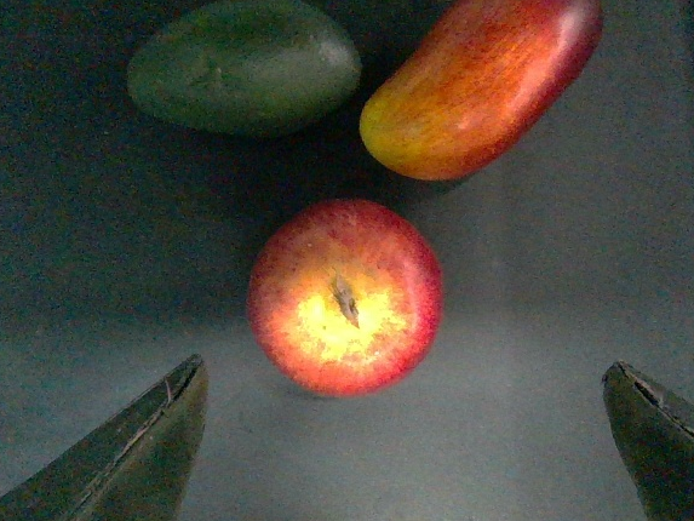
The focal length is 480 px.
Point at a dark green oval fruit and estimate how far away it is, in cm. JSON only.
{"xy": [244, 66], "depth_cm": 19.0}
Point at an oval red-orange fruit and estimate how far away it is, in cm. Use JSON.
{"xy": [481, 73], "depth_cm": 19.5}
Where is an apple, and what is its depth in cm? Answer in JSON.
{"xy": [345, 298], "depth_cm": 16.4}
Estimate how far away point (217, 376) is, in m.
0.223
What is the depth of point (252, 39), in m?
0.189
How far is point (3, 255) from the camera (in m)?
0.219
